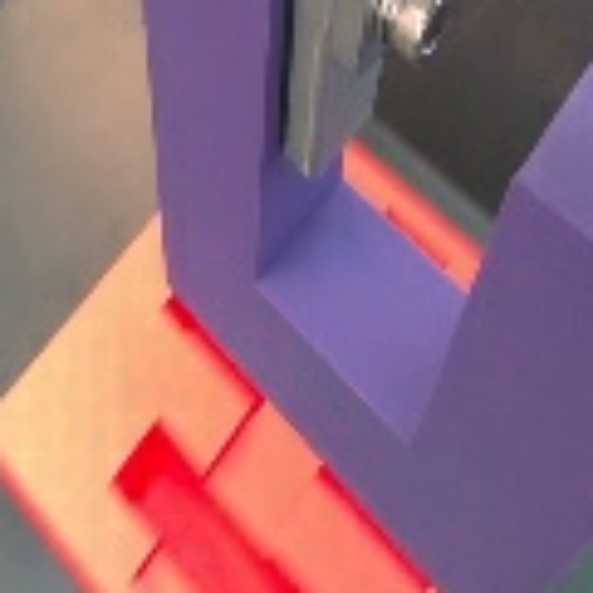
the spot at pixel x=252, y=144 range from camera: 14 cm
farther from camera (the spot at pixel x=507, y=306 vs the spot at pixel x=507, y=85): the spot at pixel x=507, y=85
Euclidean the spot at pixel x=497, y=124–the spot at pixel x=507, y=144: 1 cm
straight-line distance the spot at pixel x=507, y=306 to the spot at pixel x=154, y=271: 31 cm
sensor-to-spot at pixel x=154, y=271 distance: 40 cm
